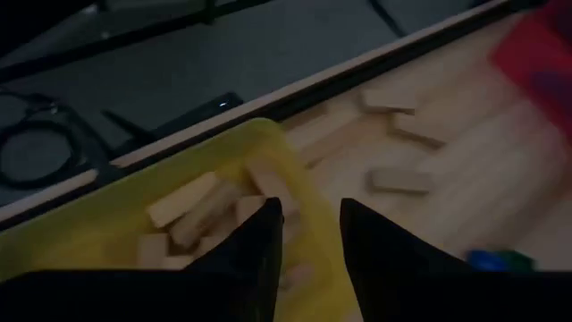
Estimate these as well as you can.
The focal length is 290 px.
I need the length of the plain tan wooden block located at (173, 206).
A) 33 cm
B) 15 cm
C) 7 cm
C
How much is the width of the plain tan wooden block located at (173, 206)? Roughly is fine.
2 cm
Depth reading at the plain tan wooden block located at (173, 206)?
A) 28 cm
B) 41 cm
A
